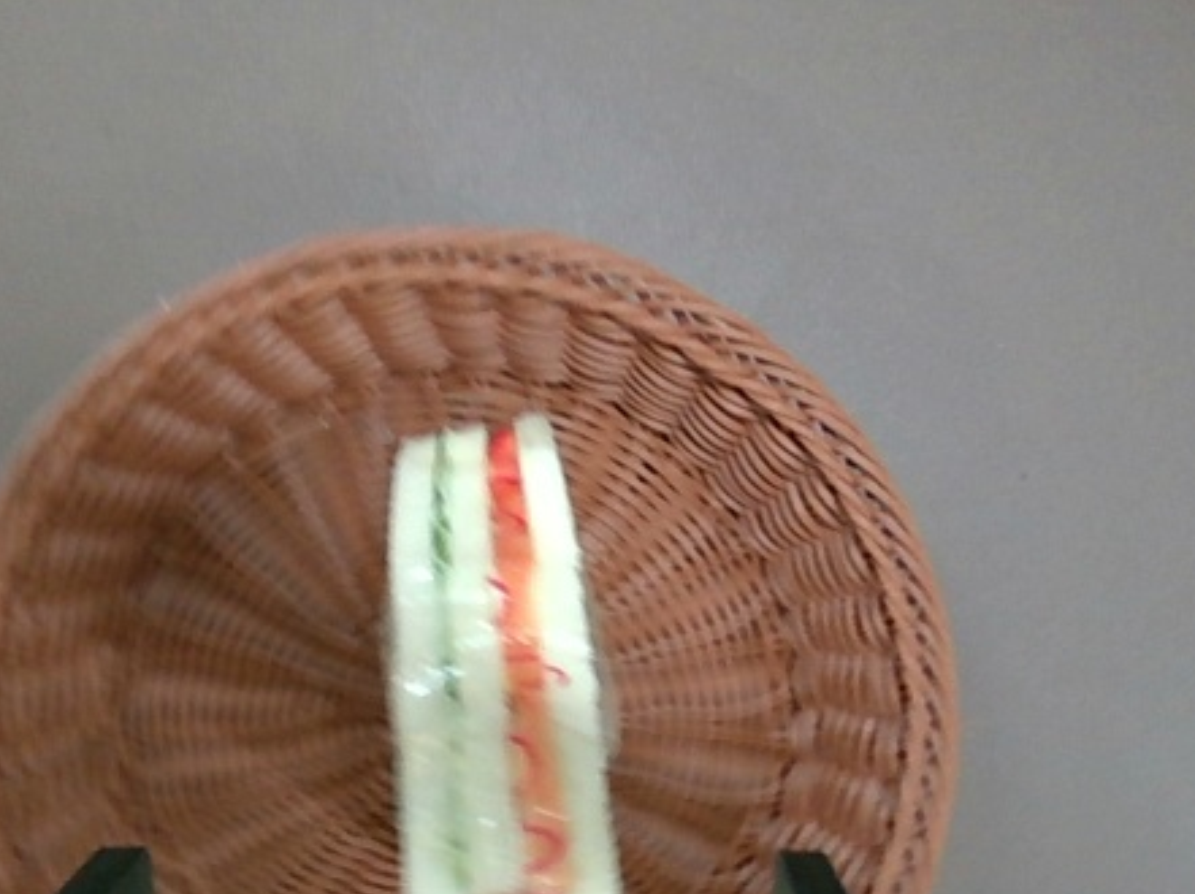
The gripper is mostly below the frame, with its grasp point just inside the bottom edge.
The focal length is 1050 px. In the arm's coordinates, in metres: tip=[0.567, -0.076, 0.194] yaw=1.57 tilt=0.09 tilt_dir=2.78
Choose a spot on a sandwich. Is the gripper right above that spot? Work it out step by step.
Sandwich: at (497, 694)
Where the gripper would land: (484, 724)
Error right in the picture: about 0.003 m
Error up in the picture: about 0.005 m
Picture right, in the arm's axes = (cos(yaw), sin(yaw)) = (cos(1.57), sin(1.57)) = (0.001, 1.000)
Picture up, in the arm's axes = (-sin(yaw), cos(yaw)) = (-1.000, 0.001)
Move = error right * picture right + error up * picture up = 0.003 * (0.001, 1.000) + 0.005 * (-1.000, 0.001) = (-0.005, 0.003) m
Goal = tip + move = (0.567, -0.076) + (-0.005, 0.003) = (0.562, -0.073) m
Length of the move = sqrt((-0.005)^2 + 0.003^2) = 0.006 m
Lined up (within 0.02 m)? 0.006 < 0.02, so yes
